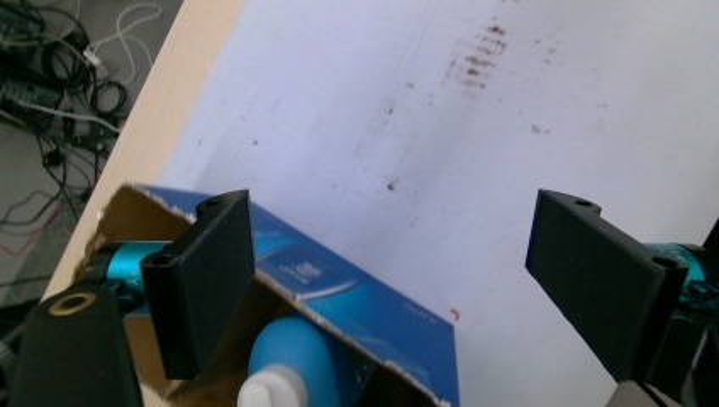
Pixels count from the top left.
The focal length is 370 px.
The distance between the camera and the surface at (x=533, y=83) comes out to 13.4 inches.
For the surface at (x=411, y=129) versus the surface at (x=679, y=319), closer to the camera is the surface at (x=679, y=319).
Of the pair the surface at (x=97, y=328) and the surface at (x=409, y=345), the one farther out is the surface at (x=409, y=345).
